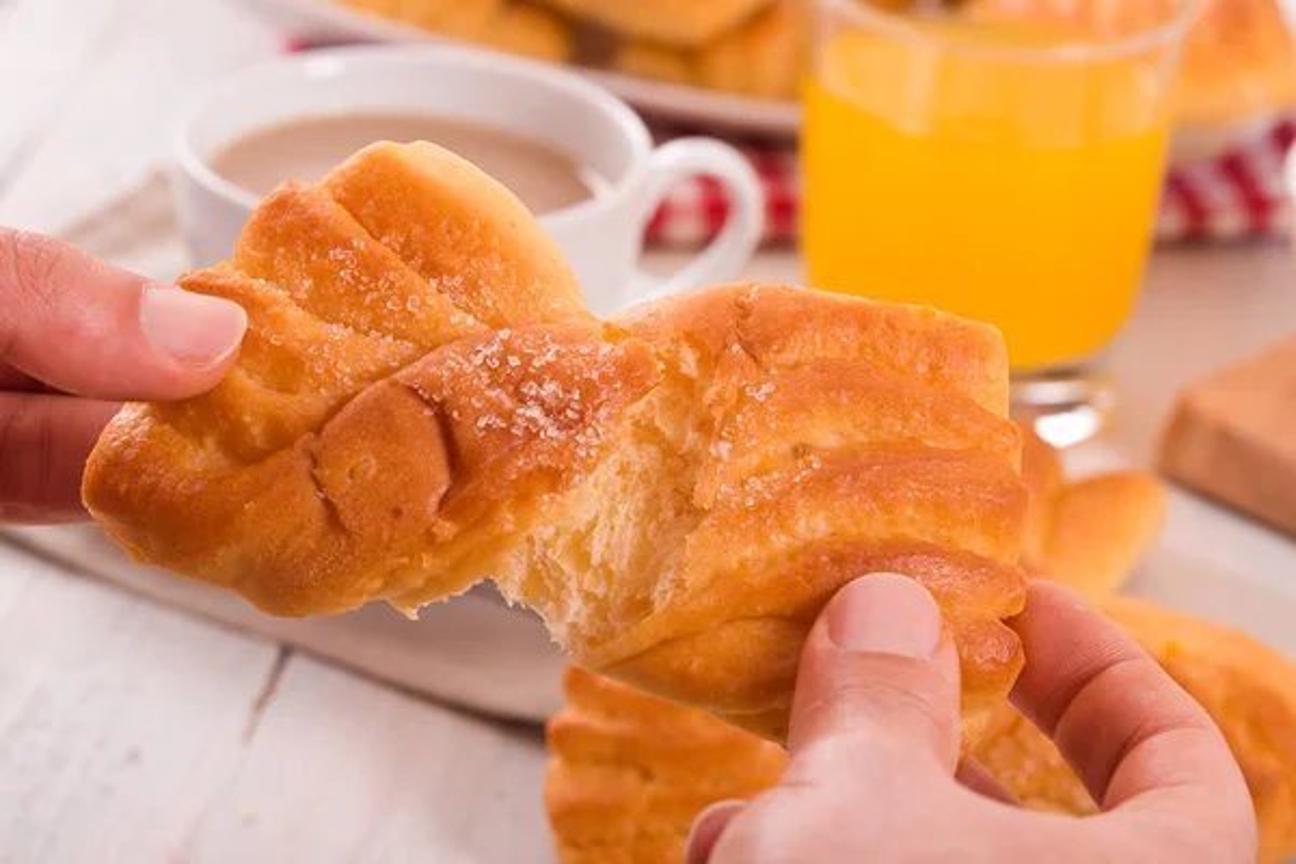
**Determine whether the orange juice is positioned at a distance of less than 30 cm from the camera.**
No.

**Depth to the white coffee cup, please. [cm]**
49.6 cm.

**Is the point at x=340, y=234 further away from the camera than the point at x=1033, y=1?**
No.

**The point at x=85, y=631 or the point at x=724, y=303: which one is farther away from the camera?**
The point at x=85, y=631.

